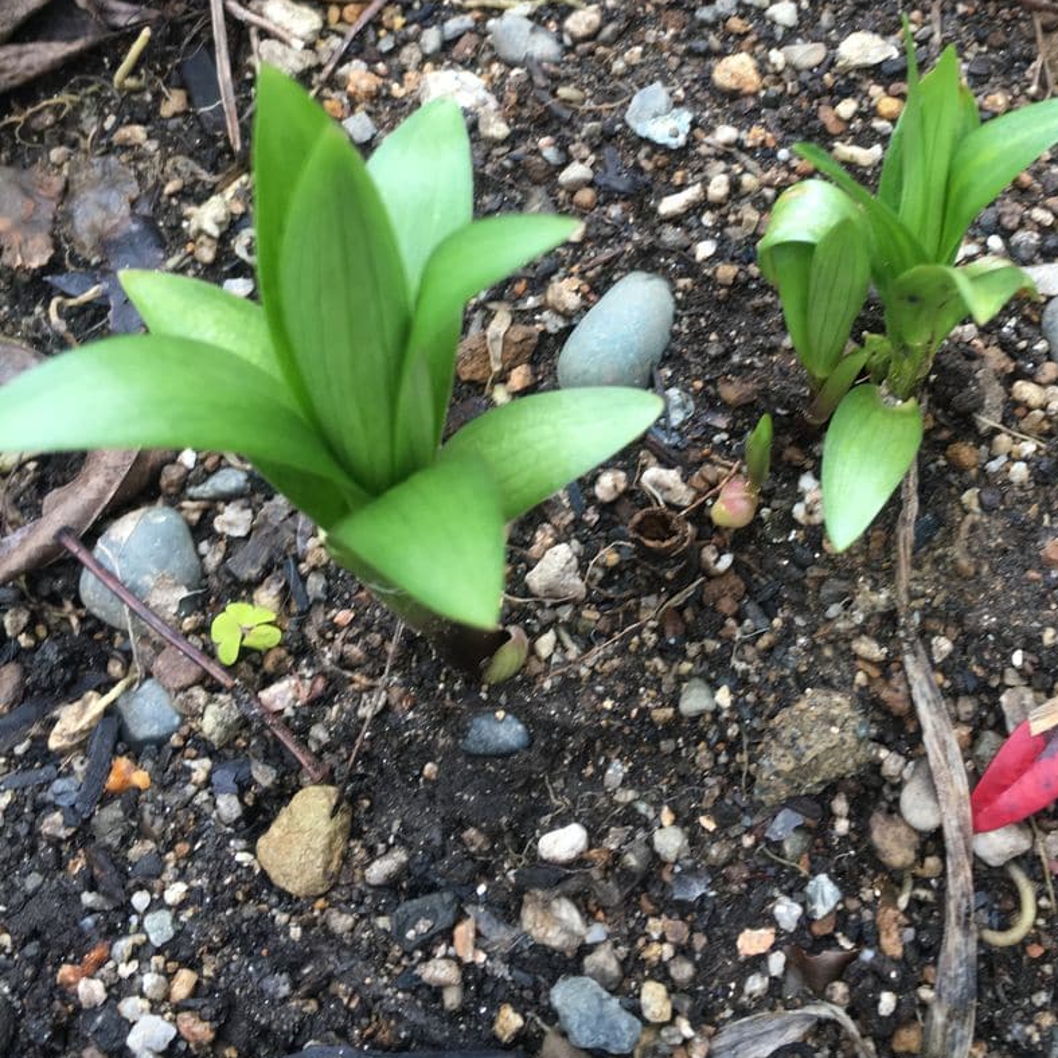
How far should the jaws open to grab the blue-grey stone @ <144, 565> in millimetres? Use a full sentence. Answer: Side to side, the width of the blue-grey stone @ <144, 565> is about 22 mm.
How long is the speckled rock @ <809, 746> in millimetres? Use a full sentence. Answer: The longest visible dimension of the speckled rock @ <809, 746> is 25 mm.
Is the broad green leaf @ <346, 308> or the blue-grey stone @ <144, 565> the nearer one? Use a full sentence. Answer: Between the blue-grey stone @ <144, 565> and the broad green leaf @ <346, 308>, the nearer to the camera turns out to be the broad green leaf.
Please compute the straight-line distance between the speckled rock @ <809, 746> and the broad green leaf @ <346, 308>. I need it in millimetres. Use a full sentence. Answer: The Euclidean distance from the speckled rock @ <809, 746> to the broad green leaf @ <346, 308> measures 135 mm.
